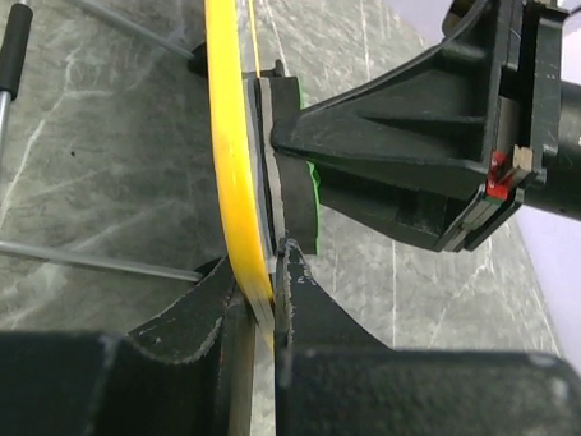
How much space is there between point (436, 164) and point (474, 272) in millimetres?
430

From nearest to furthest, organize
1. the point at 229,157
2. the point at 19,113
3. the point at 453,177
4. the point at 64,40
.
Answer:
1. the point at 229,157
2. the point at 453,177
3. the point at 19,113
4. the point at 64,40

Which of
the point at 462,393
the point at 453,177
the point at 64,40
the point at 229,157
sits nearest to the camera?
the point at 462,393

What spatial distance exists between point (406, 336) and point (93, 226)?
26.9 centimetres

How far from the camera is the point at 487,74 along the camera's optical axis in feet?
0.61

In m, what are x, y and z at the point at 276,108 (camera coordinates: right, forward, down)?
(-0.005, 0.192, -0.043)

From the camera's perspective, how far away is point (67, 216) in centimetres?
22.6

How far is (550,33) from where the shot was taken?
0.20 meters

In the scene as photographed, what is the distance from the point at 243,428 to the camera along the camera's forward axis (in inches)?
3.25

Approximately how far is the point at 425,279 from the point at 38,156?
354mm

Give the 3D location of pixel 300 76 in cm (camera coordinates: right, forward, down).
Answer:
(0.9, 43.2, -12.4)

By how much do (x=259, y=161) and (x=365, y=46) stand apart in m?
0.44

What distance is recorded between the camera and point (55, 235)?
0.22 m

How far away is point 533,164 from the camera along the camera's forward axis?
6.71 inches

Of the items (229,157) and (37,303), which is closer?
(229,157)

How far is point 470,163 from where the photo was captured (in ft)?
0.56

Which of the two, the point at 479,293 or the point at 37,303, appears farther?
the point at 479,293

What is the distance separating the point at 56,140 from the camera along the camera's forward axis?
235mm

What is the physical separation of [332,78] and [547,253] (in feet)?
1.67

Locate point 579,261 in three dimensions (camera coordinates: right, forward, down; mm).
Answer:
(433, 751, 65)

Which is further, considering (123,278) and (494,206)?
(123,278)

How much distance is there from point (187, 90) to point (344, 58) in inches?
9.73

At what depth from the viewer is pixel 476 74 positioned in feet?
0.64
